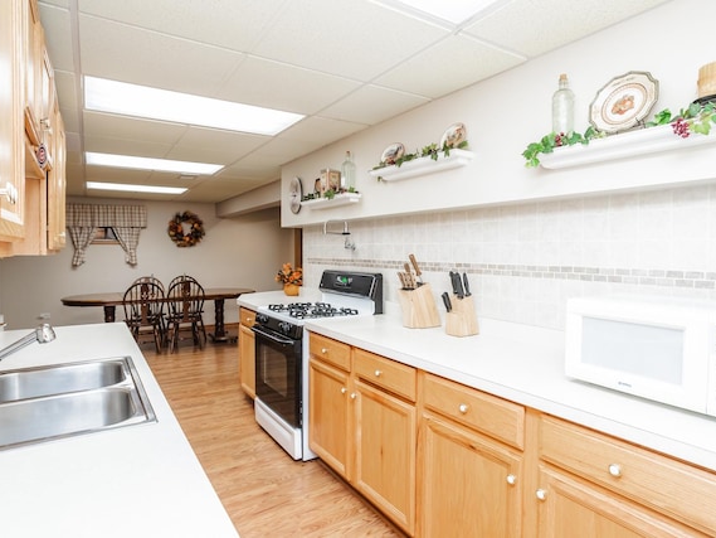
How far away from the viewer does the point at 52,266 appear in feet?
21.2

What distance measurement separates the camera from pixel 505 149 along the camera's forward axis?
77.1 inches

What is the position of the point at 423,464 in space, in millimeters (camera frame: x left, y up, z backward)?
(-264, -788, -1741)

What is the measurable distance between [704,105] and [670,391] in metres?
0.84

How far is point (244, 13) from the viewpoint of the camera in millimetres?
1558

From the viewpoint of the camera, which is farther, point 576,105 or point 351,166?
point 351,166

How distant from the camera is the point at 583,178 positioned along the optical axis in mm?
1649

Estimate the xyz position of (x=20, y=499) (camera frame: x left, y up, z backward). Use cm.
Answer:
(62, -42, -80)

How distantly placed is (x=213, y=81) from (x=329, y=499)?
7.26ft

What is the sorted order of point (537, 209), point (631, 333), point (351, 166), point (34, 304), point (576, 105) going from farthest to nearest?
point (34, 304) → point (351, 166) → point (537, 209) → point (576, 105) → point (631, 333)

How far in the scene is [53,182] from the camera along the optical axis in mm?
1746

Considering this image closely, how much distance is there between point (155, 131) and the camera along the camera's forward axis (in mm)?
3028

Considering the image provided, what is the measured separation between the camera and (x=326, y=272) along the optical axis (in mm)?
3477

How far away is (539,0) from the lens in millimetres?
1436

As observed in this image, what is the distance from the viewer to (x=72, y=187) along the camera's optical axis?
5.61m

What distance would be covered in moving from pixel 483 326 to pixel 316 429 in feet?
3.74

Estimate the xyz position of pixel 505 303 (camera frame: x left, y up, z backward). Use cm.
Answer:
(-74, -17, -215)

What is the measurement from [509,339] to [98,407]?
1.70 m

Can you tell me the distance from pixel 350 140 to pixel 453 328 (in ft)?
5.44

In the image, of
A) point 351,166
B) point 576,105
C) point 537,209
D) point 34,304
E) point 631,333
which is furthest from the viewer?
point 34,304

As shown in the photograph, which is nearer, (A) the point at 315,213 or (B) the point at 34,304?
(A) the point at 315,213

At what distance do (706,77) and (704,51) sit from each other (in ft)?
0.52
